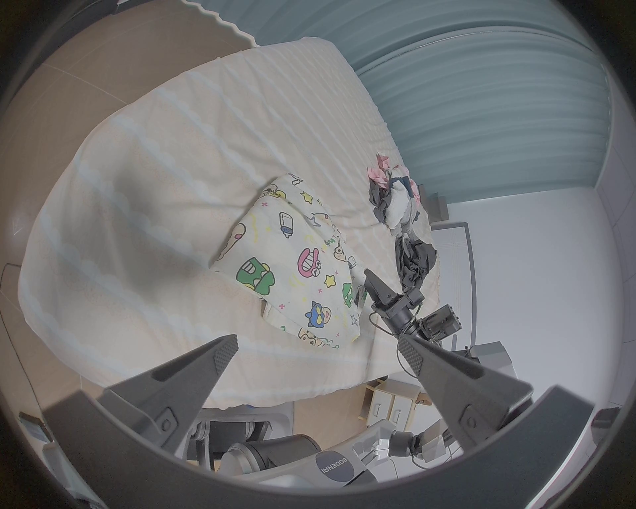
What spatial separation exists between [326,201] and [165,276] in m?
0.328

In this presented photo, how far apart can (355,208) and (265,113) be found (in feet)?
1.072

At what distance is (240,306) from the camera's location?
211mm

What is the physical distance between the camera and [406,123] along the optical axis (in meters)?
1.094

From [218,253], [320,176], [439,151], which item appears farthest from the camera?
[439,151]

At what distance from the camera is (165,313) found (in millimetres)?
142

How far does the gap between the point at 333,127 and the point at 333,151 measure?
10.4 cm

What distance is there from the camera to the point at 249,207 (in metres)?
0.237

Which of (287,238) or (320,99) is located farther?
(320,99)

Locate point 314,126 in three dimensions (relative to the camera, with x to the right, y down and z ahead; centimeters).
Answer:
(-0.8, -32.7, 37.5)

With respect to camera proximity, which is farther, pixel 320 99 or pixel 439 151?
pixel 439 151

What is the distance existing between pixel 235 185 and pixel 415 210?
69.8 centimetres

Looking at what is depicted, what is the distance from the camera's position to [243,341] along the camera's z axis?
20.7 centimetres

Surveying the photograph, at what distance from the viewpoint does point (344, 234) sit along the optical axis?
41.2 centimetres

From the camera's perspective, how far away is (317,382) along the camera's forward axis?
310mm

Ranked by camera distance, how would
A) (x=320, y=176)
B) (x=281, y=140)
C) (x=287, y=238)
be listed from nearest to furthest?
(x=287, y=238) → (x=281, y=140) → (x=320, y=176)

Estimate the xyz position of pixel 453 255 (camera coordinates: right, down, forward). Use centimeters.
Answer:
(139.9, 0.7, 148.9)

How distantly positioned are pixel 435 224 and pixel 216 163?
7.222 ft

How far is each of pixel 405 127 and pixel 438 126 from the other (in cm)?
27.8

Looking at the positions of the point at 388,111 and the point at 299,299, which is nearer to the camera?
the point at 299,299

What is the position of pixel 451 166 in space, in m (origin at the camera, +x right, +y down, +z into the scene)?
(1.311, -0.863, 1.303)

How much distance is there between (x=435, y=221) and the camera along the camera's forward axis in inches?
69.25

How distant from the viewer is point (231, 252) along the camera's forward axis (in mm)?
191
